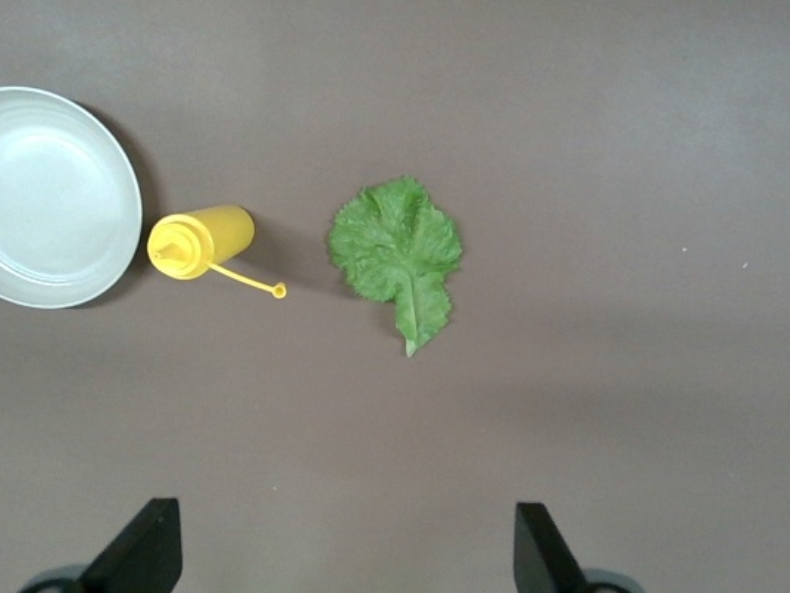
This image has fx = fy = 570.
**Question:** Gripper aimed at the lettuce leaf, within 4 cm? Answer yes or no.
**Answer:** No

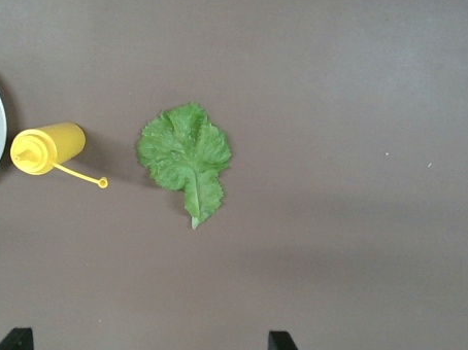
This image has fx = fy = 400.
**Question:** Gripper aimed at the green lettuce leaf, within 4 cm? Answer yes or no.
**Answer:** No

